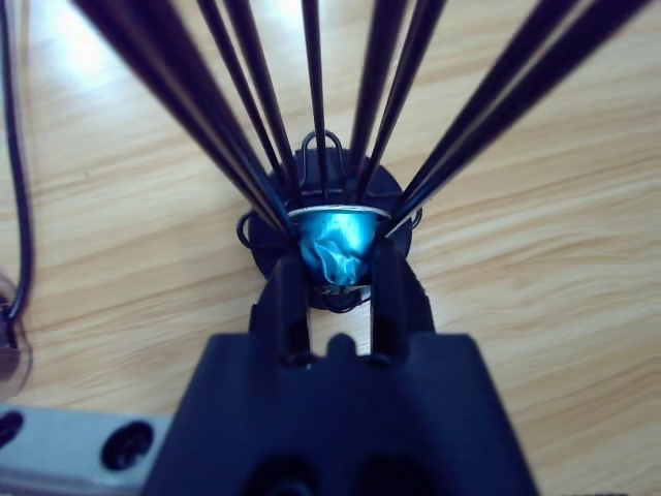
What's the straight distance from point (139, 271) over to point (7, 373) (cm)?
approx. 10.0 cm
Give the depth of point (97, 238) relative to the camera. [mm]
approx. 208 mm
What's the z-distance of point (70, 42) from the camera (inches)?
approx. 8.6 in
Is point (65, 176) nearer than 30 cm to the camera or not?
yep
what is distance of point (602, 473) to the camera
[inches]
approx. 8.1 in
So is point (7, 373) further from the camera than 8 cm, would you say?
yep
